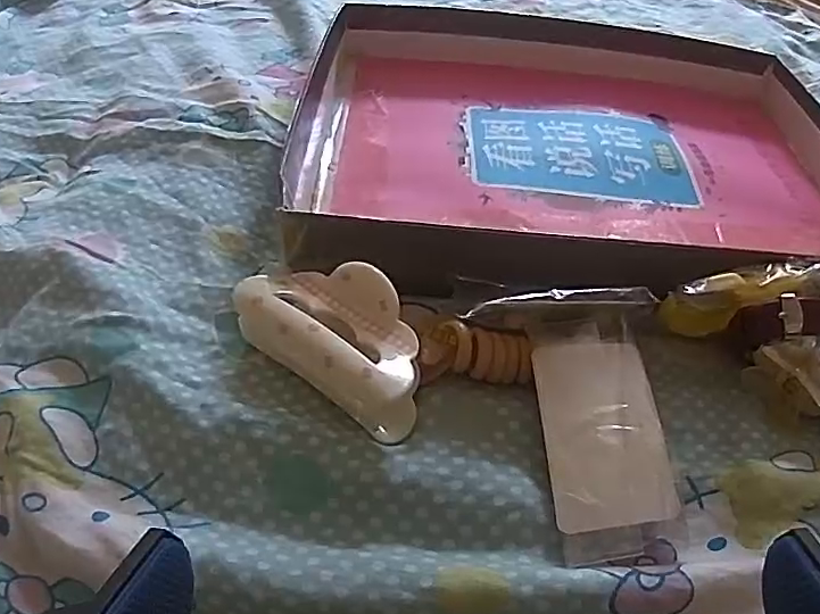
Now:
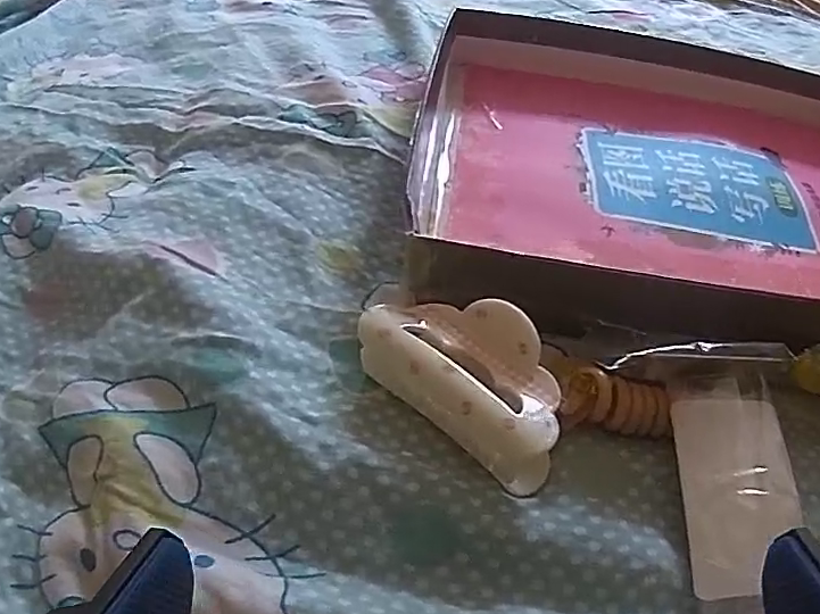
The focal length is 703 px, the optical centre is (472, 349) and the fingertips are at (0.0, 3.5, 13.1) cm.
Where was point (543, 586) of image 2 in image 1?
[410, 525]
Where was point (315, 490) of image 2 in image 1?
[196, 447]
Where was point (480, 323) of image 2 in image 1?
[345, 285]
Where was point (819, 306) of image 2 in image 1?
[697, 254]
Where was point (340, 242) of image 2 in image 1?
[230, 227]
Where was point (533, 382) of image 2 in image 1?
[393, 335]
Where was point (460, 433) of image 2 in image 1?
[327, 387]
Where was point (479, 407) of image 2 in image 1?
[339, 360]
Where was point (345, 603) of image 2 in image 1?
[221, 546]
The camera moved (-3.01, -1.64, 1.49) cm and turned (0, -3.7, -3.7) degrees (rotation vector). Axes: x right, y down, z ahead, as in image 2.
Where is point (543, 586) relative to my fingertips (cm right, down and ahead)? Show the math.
Same point in image 1: (410, 525)
Lens distortion: small
Without the rotation = (410, 525) rotated by (0, 3.7, 3.7) degrees = (444, 521)
Disparity in x = 444 - 543 = -99 px
Pixels from centre = 444 - 472 = -28 px
Depth = (focal length · move right - pixels from centre · move ahead) / disparity = (703 · (-3.01) - (-28) · 1.49) / (-99) = (-2116.03 - (-41.72)) / (-99) = -2074.31 / (-99) = 21.0 cm
Right of the camera ≈ 2.2 cm
Down from the camera ≈ 7.4 cm
From the fingertips = (right, down, depth) - fingertips = (2.2, 7.4, 21.0) - (0.0, 3.5, 13.1) = (2.2, 3.9, 7.9) cm
Between the fingers? no
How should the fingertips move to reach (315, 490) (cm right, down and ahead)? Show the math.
Same point in image 1: (196, 447)
Lens distortion: too large to triangulate
Depth by eye ≈ 20.7 cm
Right of the camera ≈ -4.8 cm
Down from the camera ≈ 4.3 cm
From the fingertips = (right, down, depth) - fingertips = (-4.8, 4.3, 20.7) - (0.0, 3.5, 13.1) = (-4.8, 0.8, 7.6) cm
Between the fingers? no
